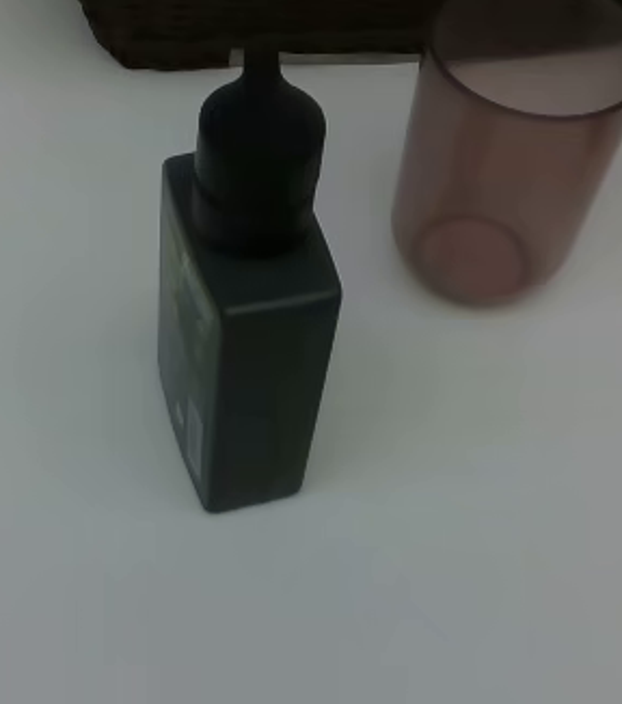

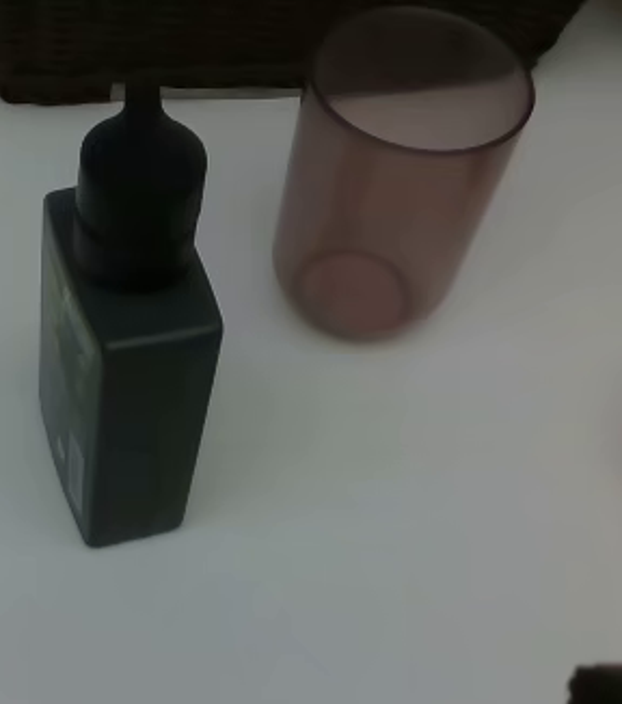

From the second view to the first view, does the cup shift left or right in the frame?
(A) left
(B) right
B
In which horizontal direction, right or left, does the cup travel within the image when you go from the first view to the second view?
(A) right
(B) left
B
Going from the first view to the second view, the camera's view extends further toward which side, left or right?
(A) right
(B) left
A
